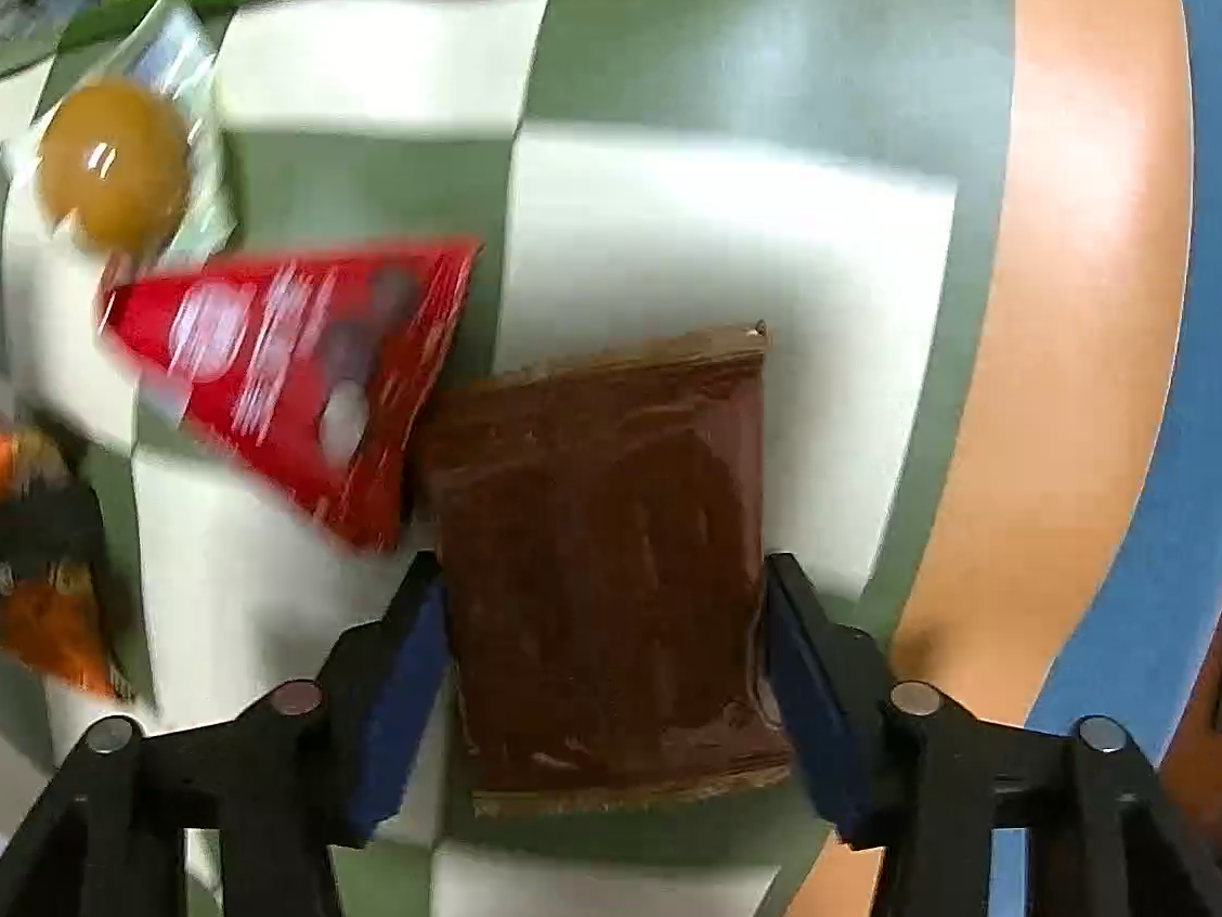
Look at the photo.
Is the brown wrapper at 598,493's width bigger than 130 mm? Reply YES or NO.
NO
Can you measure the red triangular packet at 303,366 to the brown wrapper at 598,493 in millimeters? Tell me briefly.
Roughly 59 mm.
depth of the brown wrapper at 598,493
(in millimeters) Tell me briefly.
I'd say 107 mm.
